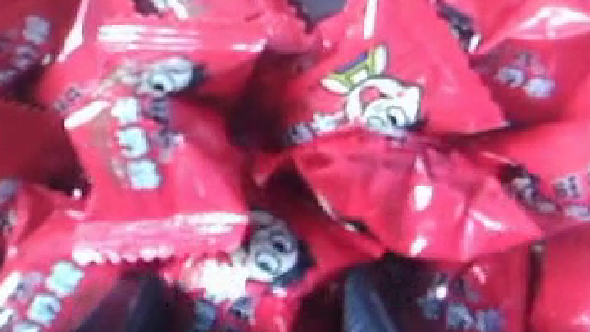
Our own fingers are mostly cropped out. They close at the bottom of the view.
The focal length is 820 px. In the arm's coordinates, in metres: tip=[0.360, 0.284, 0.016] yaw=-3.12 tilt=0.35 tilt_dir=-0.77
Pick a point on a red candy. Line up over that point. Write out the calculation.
Red candy: at (552, 49)
Spot straight below the gripper: (252, 330)
Gap right in the image ≈ 0.040 m
Gap up in the image ≈ 0.041 m
Image right, in the arm's axes = (cos(yaw), sin(yaw)) = (cos(-3.12), sin(-3.12)) = (-1.000, -0.022)
Image up, in the arm's axes = (-sin(yaw), cos(yaw)) = (0.022, -1.000)
Move = gap right × image right + gap up × image up = 0.040 × (-1.000, -0.022) + 0.041 × (0.022, -1.000) = (-0.039, -0.042) m
New position = tip + move = (0.360, 0.284) + (-0.039, -0.042) = (0.321, 0.242) m
Distance to move = √((-0.039)² + (-0.042)²) = 0.057 m
Lined up before moving (within 0.02 m)? 0.057 ≥ 0.02, so no
